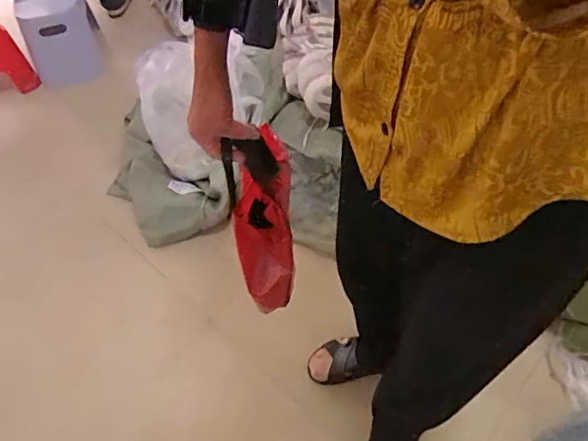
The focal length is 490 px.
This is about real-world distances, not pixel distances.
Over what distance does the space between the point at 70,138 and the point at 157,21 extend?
2.117 ft

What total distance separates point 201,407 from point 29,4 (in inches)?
53.67

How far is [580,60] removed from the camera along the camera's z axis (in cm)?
30.5

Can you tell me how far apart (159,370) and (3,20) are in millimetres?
1278

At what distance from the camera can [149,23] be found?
1989 mm

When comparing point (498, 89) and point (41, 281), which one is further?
point (41, 281)

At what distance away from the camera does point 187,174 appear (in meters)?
1.283

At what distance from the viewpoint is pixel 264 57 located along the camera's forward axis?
1.329 m

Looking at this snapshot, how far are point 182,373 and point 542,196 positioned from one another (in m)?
0.960

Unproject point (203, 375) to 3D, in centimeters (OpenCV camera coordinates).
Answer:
(-21.5, 36.2, 114.5)

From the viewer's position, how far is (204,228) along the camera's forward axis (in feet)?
4.001

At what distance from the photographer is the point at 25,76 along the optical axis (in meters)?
1.775

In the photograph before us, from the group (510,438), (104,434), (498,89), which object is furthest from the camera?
(104,434)

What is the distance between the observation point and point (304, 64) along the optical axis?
1.195 m

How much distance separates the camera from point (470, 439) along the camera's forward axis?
0.960 meters

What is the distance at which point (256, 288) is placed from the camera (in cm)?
74.6

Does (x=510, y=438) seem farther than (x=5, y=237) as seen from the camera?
No

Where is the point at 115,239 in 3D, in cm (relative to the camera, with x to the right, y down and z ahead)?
(-68.1, 7.2, 182.5)

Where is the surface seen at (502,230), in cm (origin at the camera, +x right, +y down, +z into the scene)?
(16.3, 0.7, 39.5)

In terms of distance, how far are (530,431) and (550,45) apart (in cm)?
91.6

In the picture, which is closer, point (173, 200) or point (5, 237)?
point (173, 200)

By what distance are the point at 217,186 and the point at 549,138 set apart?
0.969 meters

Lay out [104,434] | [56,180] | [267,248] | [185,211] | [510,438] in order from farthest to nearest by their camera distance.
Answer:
[56,180], [185,211], [104,434], [510,438], [267,248]
